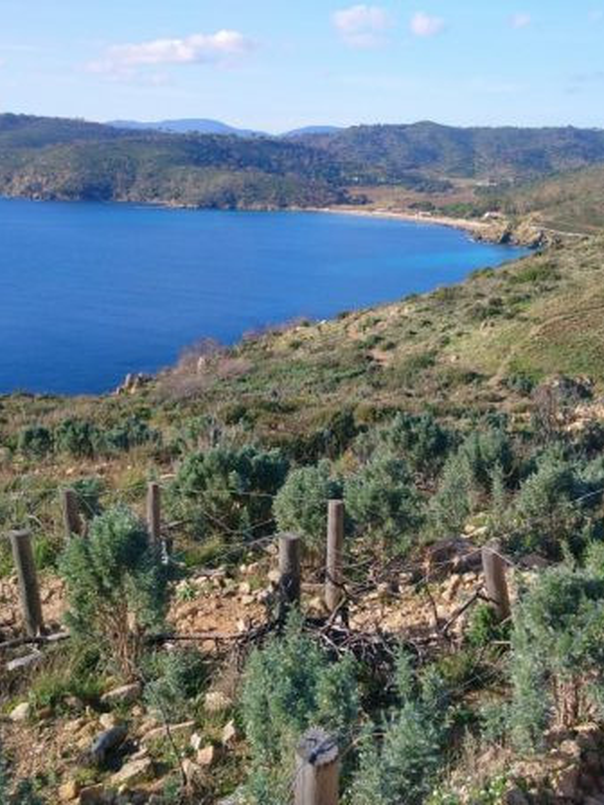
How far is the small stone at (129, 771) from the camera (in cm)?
397.9
